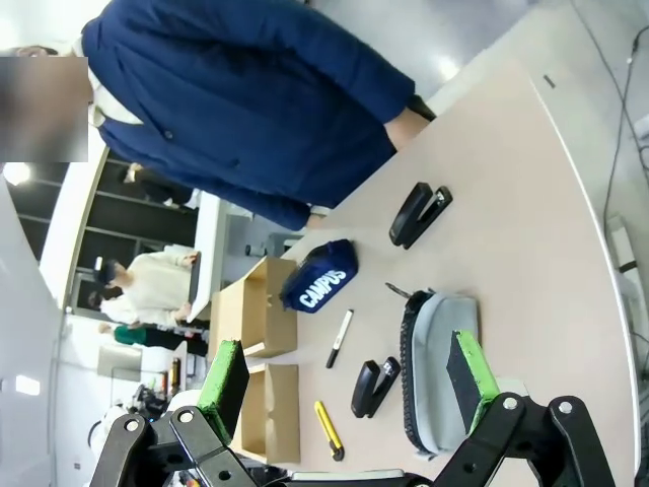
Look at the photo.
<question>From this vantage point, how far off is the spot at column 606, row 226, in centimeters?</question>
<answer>About 100.7 cm</answer>
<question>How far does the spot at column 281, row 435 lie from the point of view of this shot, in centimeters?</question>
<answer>About 77.1 cm</answer>
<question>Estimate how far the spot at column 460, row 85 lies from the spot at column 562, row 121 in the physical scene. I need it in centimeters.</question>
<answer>About 66.2 cm</answer>
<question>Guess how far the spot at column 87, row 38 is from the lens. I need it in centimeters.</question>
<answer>About 50.3 cm</answer>
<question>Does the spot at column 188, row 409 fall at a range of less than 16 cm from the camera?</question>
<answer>Yep</answer>
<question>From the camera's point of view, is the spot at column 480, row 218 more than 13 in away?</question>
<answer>Yep</answer>
